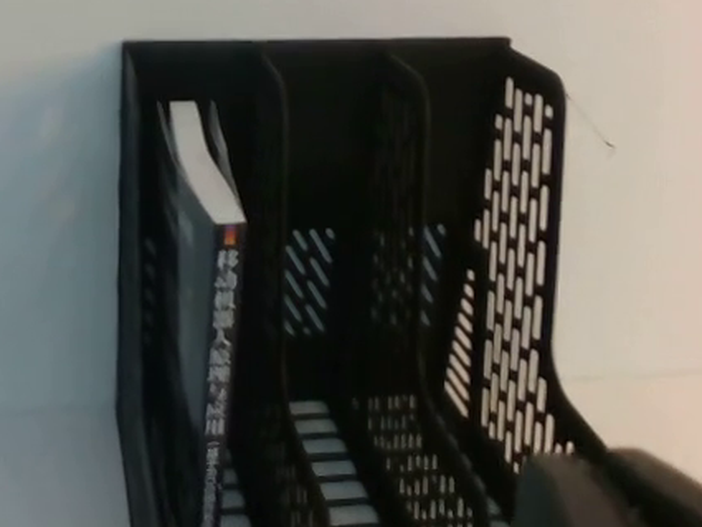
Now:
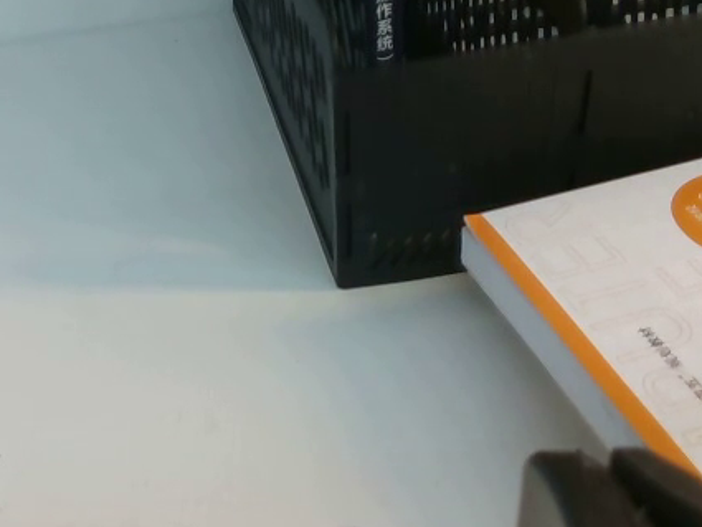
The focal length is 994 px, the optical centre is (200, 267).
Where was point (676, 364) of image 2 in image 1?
out of view
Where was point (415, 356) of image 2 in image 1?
out of view
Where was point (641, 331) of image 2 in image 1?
out of view
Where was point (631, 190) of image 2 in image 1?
out of view
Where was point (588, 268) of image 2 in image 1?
out of view
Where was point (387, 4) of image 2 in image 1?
[211, 503]
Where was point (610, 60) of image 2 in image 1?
out of view
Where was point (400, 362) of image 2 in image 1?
out of view
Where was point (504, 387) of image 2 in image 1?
out of view
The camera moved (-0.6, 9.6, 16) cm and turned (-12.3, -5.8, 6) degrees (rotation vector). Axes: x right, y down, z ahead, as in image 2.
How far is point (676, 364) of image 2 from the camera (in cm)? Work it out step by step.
Match in image 1: out of view, so can't triangulate
Depth by eye ≈ 27.0 cm
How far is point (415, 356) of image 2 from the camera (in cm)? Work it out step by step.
Match in image 1: out of view, so can't triangulate
Depth by eye ≈ 34.7 cm
